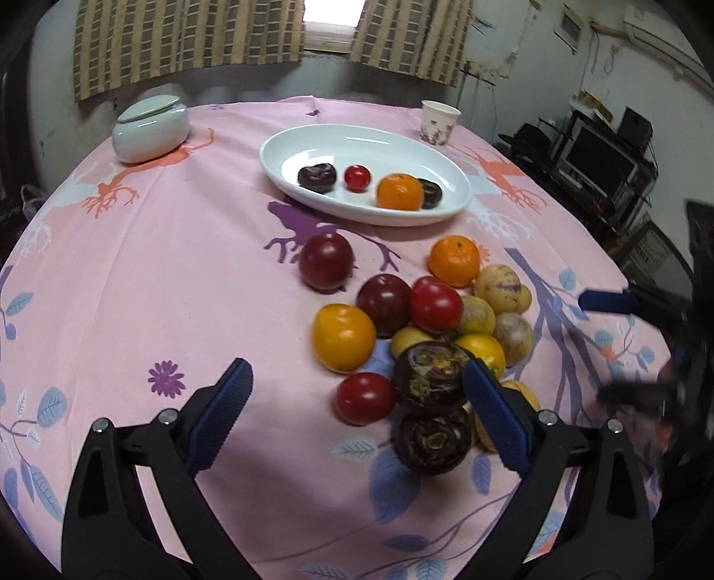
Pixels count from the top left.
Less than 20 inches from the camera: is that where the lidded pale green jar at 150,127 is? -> Yes.
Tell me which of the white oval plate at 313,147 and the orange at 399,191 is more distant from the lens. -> white oval plate
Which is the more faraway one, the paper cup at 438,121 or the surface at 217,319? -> paper cup at 438,121
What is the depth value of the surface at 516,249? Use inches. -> 11.2
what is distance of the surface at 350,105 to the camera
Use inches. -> 21.3
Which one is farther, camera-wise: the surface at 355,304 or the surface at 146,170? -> surface at 146,170
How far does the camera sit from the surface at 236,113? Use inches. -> 15.9
